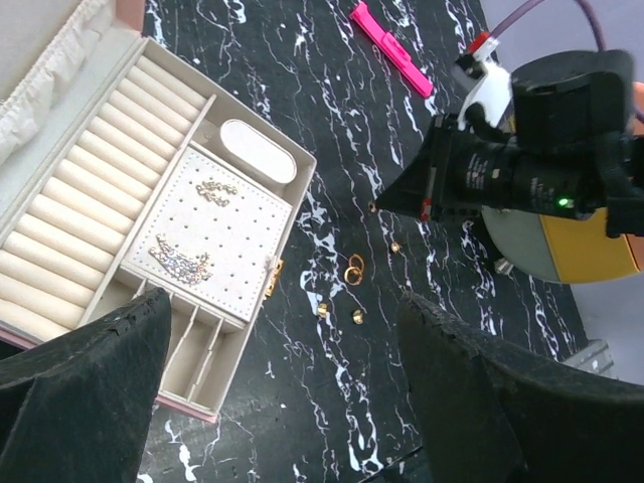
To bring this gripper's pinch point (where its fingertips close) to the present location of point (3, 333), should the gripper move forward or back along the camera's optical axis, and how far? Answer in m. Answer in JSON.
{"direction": "forward", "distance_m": 0.073}

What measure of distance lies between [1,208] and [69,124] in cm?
7.0

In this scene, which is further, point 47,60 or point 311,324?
point 311,324

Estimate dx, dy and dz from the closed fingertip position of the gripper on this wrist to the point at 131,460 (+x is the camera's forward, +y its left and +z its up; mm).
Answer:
(-42, 35, -37)

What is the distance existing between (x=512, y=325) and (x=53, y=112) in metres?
0.617

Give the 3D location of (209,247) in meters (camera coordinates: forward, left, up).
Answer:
(0.309, 0.081, -0.004)

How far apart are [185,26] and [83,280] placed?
29.7 centimetres

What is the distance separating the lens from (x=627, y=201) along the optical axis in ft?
0.986

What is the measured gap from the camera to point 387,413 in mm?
470

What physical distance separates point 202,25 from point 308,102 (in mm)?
140

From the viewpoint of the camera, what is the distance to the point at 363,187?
528 millimetres

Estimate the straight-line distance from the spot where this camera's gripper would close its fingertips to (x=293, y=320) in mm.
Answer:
284

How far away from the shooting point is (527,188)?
0.354 m

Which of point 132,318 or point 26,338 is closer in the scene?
point 132,318

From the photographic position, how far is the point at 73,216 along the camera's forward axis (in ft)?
0.874

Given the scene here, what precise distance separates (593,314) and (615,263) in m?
0.322

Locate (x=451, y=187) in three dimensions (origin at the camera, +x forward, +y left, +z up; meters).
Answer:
(0.404, -0.116, 0.049)

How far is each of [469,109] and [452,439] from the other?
1.171 ft

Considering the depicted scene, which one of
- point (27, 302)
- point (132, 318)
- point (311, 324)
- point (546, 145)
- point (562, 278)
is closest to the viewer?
point (132, 318)

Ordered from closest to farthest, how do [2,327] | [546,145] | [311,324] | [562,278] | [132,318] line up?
[132,318]
[2,327]
[546,145]
[311,324]
[562,278]

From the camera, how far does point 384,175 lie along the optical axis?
556 millimetres

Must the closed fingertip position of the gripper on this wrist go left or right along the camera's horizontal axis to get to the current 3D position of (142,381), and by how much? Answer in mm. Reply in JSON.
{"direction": "left", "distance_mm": 35}

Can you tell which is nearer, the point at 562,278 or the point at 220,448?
the point at 220,448

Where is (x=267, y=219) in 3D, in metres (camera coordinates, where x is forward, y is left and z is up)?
(0.342, 0.044, 0.017)

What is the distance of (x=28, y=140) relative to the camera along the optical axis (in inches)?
9.35

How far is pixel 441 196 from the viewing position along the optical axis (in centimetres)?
40.1

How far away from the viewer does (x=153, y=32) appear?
0.409 metres
